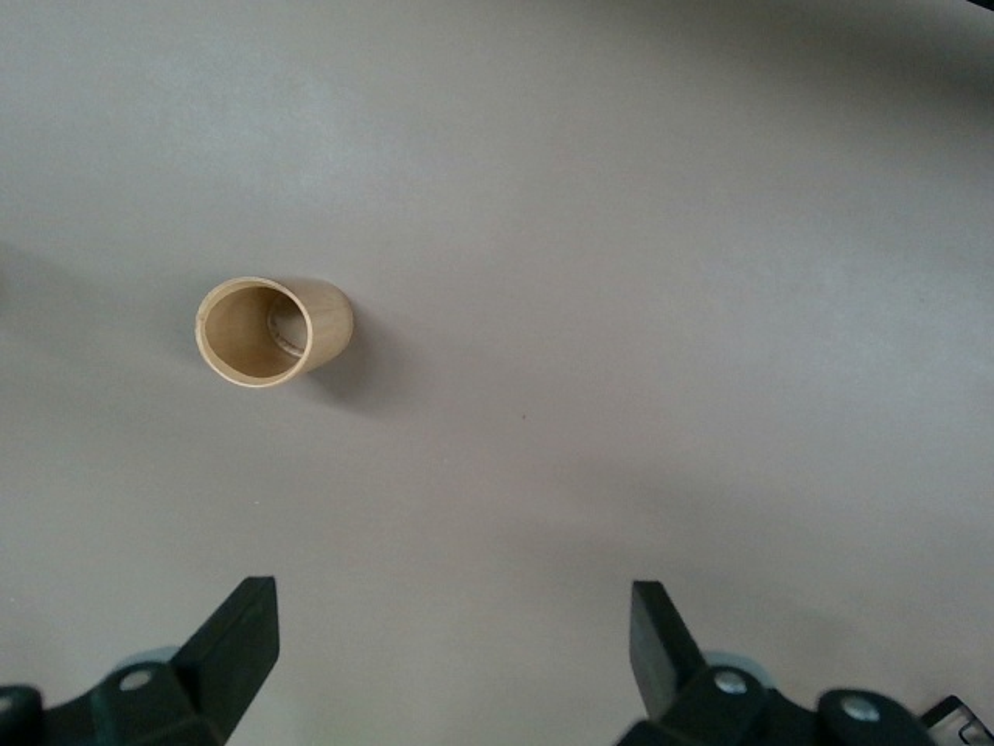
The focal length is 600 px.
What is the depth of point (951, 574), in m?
0.60
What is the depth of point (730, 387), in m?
0.57
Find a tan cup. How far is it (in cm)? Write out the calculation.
Pixel: (267, 333)
Opposite edges: (196, 331), (351, 331)
Apparent span = 351 - 196 = 155 px
Real span: about 13.2 cm
Distance = focal length * real span / apparent span = 600 * 13.2 / 155 = 51.1 cm
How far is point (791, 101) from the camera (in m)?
0.53
